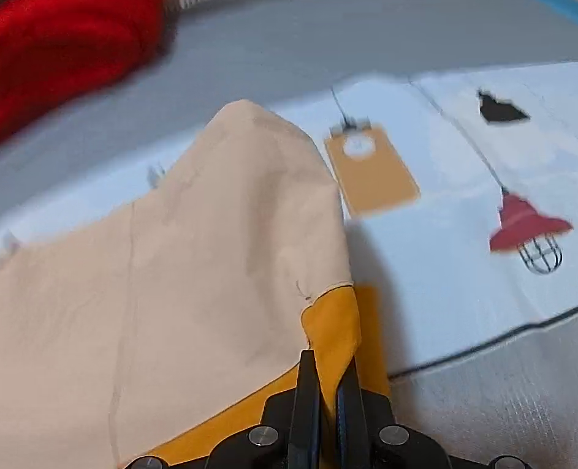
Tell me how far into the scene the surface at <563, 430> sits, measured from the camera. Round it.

0.15 m

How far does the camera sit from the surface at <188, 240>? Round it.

0.27 m

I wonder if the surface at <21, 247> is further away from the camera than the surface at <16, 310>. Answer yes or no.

yes

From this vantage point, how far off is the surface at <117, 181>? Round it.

0.41 m

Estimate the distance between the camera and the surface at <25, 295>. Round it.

0.32 m

